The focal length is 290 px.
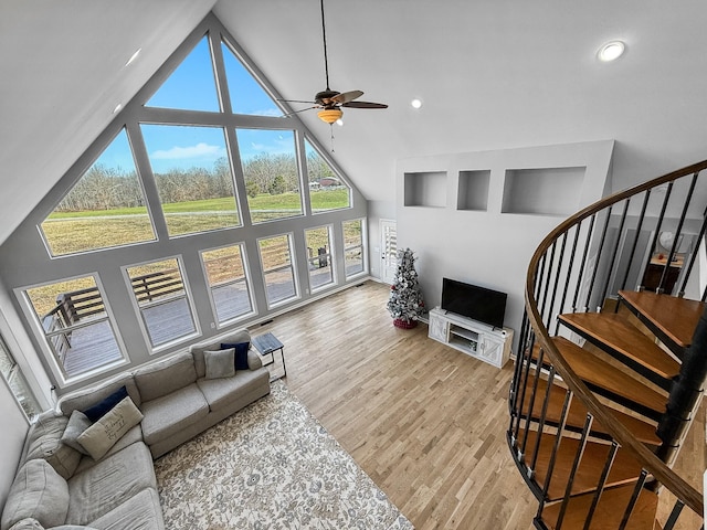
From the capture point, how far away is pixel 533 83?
10.5ft

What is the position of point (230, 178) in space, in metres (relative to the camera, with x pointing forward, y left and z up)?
(5.65, 2.41, 1.70)

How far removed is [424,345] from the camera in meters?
5.49

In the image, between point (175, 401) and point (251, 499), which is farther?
point (175, 401)

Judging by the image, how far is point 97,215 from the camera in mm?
4527

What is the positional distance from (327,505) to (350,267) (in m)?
5.96

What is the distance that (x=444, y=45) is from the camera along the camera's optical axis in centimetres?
322

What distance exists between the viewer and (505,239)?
15.2ft

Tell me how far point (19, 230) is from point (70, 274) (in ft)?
2.59

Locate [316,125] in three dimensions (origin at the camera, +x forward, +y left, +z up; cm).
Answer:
(609, 78, 295)

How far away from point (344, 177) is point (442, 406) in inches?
221

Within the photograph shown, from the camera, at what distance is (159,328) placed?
5785mm

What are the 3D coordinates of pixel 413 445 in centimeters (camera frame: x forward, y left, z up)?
(354, -74, -221)

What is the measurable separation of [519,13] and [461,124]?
1.55 metres

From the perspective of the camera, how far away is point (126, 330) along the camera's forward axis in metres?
4.84

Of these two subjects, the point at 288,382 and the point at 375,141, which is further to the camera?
the point at 375,141

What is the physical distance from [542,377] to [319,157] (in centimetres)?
610

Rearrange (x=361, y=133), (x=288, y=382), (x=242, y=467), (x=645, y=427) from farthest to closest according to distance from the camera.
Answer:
(x=361, y=133)
(x=288, y=382)
(x=242, y=467)
(x=645, y=427)

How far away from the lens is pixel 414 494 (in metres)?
3.03

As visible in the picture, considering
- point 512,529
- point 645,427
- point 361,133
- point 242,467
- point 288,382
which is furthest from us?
point 361,133

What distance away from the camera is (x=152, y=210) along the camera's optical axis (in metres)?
4.89

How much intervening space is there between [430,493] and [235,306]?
201 inches
